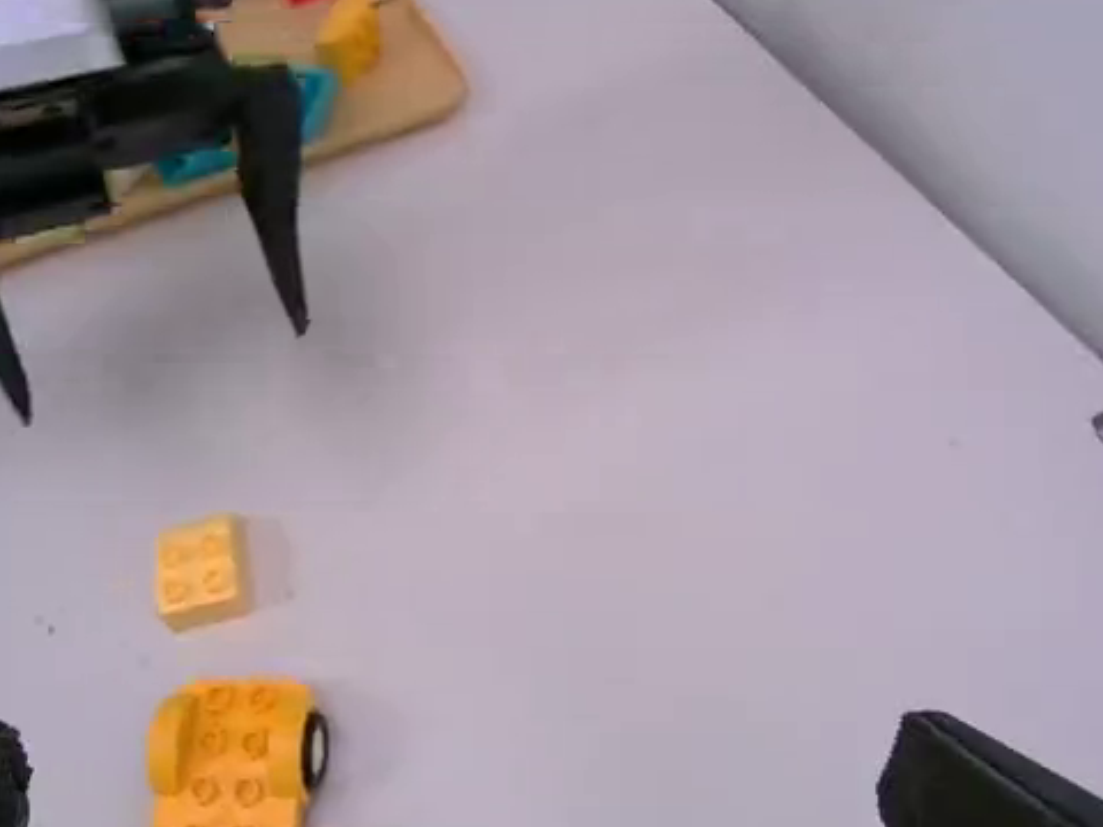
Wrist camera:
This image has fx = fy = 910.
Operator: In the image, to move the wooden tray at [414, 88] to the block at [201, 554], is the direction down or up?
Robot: Down.
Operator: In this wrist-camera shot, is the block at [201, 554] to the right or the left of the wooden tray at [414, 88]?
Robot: Left.
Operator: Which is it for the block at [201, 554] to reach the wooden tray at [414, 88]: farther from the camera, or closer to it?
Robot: Farther.
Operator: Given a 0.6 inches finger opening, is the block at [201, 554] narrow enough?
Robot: Nope.
